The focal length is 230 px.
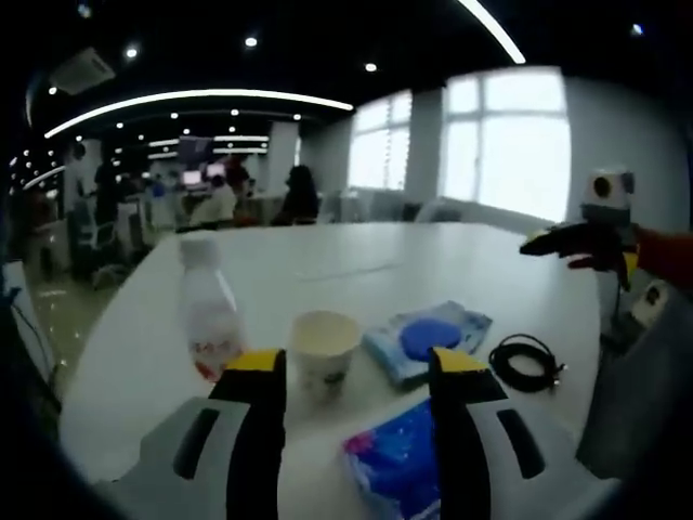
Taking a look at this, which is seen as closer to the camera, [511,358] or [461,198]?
[511,358]

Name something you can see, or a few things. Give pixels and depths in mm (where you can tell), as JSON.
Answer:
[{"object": "red label", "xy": [213, 352], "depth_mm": 136}, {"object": "white paper cup", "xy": [323, 349], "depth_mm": 185}, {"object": "coiled black cable", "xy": [524, 363]}, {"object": "white table", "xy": [357, 265], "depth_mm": 622}]

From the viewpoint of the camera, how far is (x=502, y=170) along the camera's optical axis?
2054 mm

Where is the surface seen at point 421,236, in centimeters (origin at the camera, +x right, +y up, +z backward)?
(31.8, 8.5, -107.7)

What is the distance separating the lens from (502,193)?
2113mm

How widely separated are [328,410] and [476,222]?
2742 mm

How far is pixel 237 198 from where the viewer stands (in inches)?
83.38

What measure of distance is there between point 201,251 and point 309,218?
246.7 centimetres

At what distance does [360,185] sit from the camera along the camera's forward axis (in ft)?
14.38

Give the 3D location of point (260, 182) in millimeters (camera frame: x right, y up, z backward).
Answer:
(-2444, 1839, -5340)

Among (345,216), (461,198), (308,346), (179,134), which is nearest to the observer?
(308,346)

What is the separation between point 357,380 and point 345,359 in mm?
74

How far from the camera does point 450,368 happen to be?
0.268 ft

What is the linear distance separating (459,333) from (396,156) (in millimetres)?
3605

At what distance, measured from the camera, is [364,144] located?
4.14 metres

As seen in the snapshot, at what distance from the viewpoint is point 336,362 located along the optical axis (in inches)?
7.20

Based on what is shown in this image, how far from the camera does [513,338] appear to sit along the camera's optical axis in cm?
31.3

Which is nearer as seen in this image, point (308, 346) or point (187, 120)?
point (308, 346)
